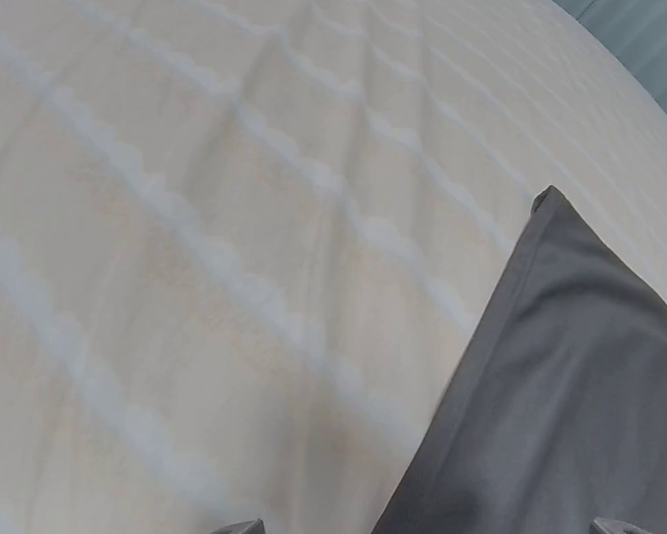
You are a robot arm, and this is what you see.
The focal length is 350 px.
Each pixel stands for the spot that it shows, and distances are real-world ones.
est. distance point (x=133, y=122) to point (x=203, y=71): 6.4 cm
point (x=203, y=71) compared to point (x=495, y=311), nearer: point (x=495, y=311)
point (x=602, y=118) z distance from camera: 43.6 cm
